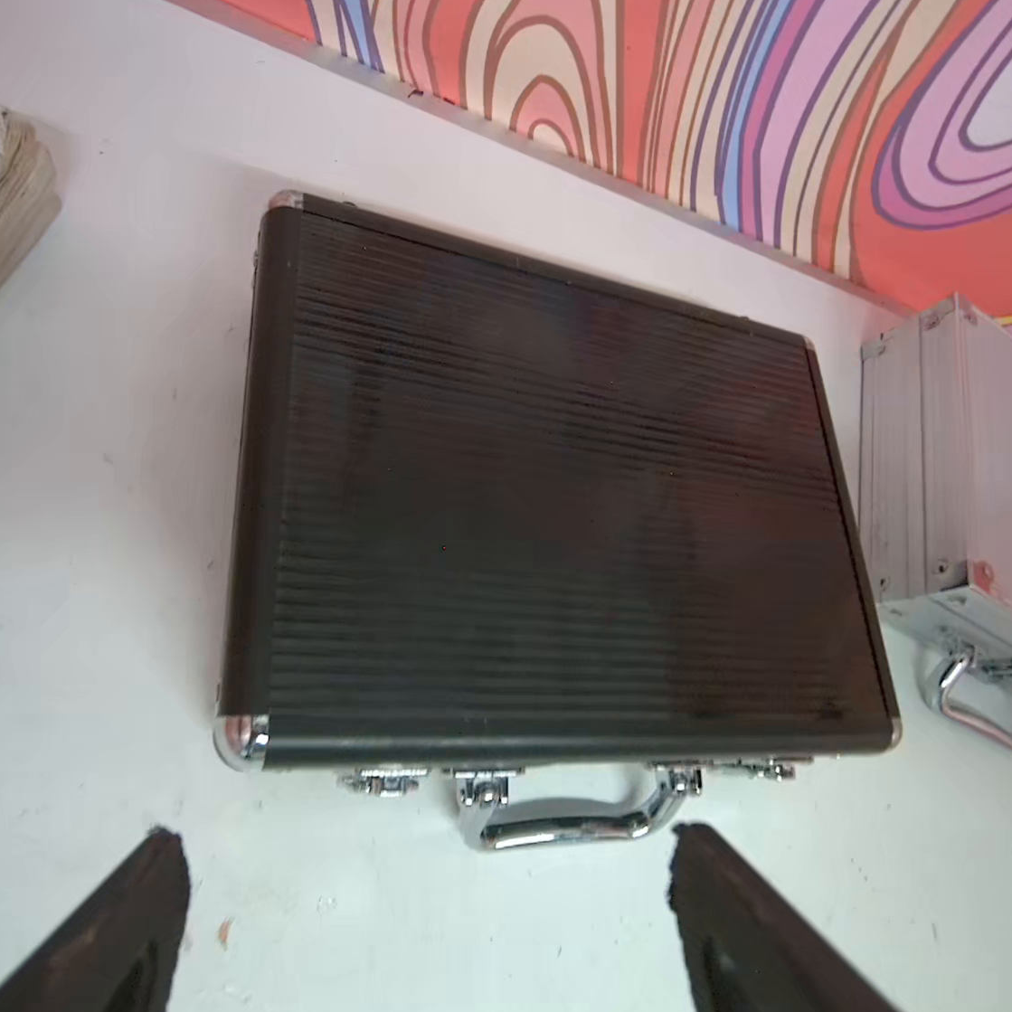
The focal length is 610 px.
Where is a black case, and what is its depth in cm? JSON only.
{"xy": [546, 564], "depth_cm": 23.6}
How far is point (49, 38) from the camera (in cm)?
29.6
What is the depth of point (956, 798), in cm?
36.4
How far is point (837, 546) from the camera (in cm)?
29.3
